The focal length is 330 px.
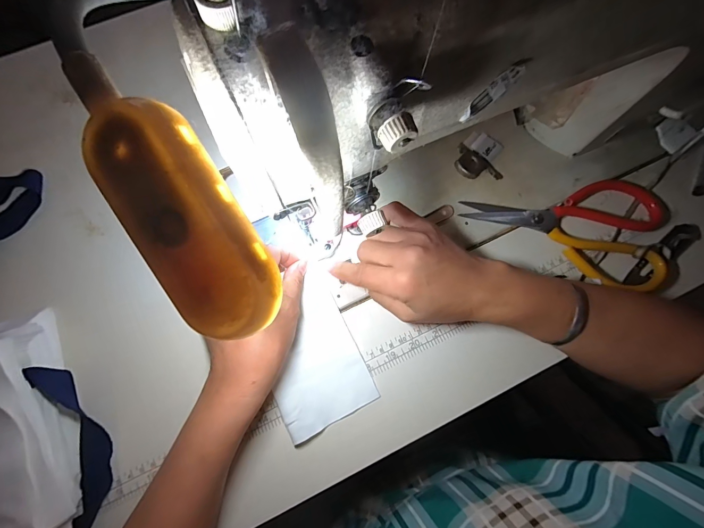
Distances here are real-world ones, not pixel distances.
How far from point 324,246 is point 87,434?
0.26 metres

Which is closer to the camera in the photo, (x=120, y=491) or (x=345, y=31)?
(x=345, y=31)

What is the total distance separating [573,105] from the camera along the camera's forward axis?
1.002 feet

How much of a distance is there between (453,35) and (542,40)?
4.7 centimetres

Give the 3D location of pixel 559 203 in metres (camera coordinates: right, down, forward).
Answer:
(0.215, -0.063, 0.346)

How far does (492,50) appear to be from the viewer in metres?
0.14

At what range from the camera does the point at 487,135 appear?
35.9 centimetres

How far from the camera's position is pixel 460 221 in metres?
0.34

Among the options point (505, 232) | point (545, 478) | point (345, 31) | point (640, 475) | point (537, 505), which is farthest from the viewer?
point (505, 232)

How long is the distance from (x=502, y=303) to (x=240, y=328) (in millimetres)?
230

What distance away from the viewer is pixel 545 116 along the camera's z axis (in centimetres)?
33.3

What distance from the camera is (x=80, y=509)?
0.899 feet

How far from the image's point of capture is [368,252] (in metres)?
0.28

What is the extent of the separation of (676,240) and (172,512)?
49.6 centimetres

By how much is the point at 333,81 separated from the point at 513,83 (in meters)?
0.09

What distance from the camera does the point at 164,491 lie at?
229 millimetres

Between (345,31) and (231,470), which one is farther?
(231,470)

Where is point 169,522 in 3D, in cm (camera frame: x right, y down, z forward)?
(-12.0, 17.0, 22.1)

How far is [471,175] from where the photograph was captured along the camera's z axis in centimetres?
34.7

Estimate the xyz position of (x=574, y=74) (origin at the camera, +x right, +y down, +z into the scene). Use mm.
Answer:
(118, -100, 178)

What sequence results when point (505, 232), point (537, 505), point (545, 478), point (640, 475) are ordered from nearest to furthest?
1. point (640, 475)
2. point (537, 505)
3. point (545, 478)
4. point (505, 232)

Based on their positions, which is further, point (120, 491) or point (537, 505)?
point (120, 491)
